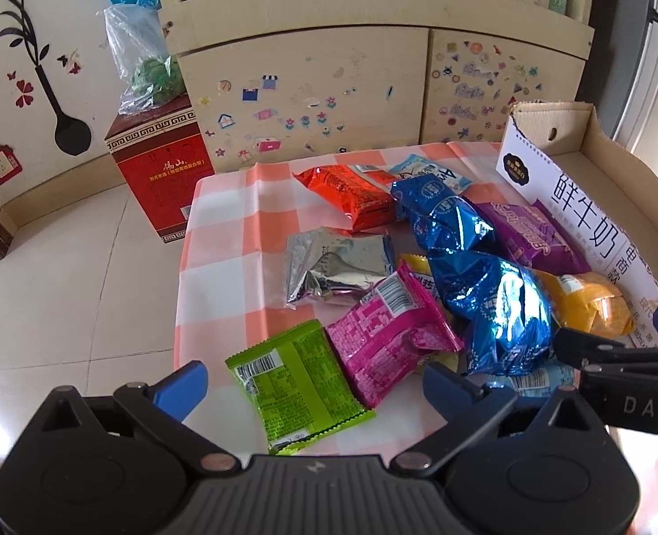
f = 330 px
> I want to know how far the spot at (334, 213) is from the camera. Use centimetres. A rough figure will do.
about 32 cm
> I want to know how far the red carton at pixel (159, 165) is from the camera. Use centimetres. A rough figure will do.
about 54 cm
> I want to know how far the lime-green foil packet at pixel (295, 388) is from the camera. Use centimetres. A rough figure will do.
about 20 cm
> I want to know how far the orange-and-white checked tablecloth at pixel (231, 236) is from the camera. Use centimetres. A rough figure will do.
about 30 cm
